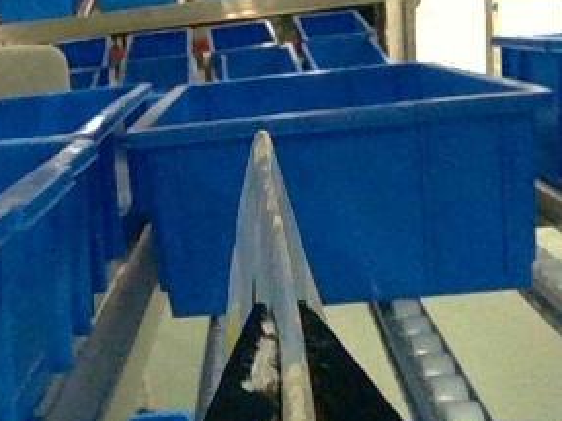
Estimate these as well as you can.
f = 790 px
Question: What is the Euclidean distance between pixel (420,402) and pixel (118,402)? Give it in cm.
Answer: 20 centimetres

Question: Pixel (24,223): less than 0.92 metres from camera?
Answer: yes

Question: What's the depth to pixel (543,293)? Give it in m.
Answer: 0.73 metres

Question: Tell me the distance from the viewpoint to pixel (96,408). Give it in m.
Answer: 0.50 metres

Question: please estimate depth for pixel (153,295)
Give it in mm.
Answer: 707 millimetres

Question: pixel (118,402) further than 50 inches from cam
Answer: no

